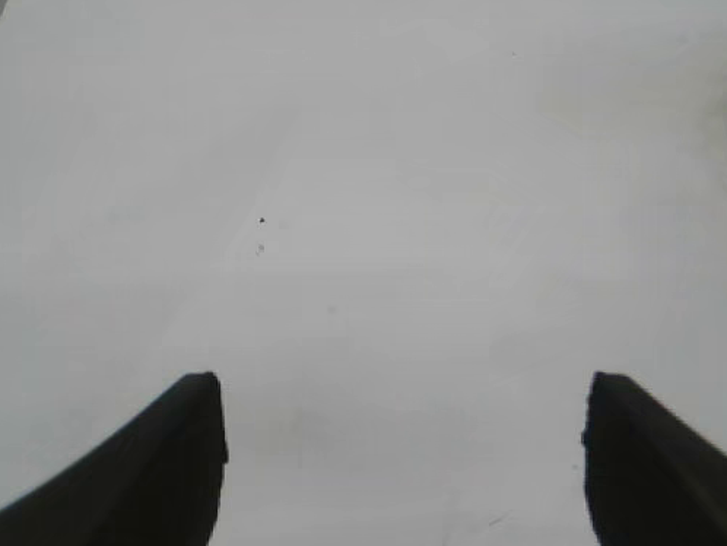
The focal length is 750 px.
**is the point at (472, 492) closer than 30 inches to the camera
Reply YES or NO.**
YES

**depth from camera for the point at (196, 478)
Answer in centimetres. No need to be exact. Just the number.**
10

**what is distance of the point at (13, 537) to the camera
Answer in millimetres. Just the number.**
77

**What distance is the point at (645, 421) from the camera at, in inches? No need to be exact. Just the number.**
4

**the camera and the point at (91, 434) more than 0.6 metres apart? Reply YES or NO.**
NO

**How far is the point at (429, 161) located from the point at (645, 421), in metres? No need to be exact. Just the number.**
0.37

